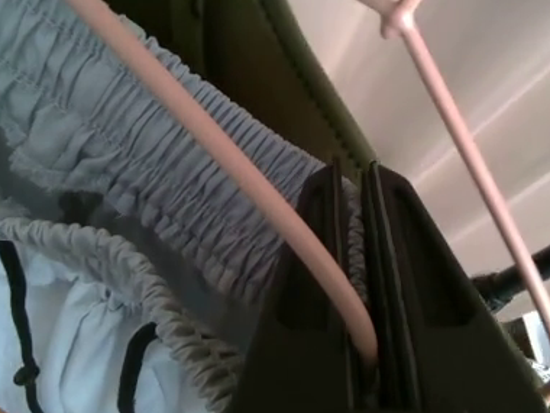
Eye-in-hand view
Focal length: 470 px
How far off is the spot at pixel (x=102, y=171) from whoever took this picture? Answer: 15.3 centimetres
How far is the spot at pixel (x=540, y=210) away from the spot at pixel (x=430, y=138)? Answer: 30.7 centimetres
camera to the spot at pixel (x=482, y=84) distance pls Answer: 42.5 centimetres
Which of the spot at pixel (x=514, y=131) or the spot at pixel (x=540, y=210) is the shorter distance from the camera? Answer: The spot at pixel (x=514, y=131)
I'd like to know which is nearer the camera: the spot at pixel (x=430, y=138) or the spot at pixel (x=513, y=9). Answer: The spot at pixel (x=513, y=9)
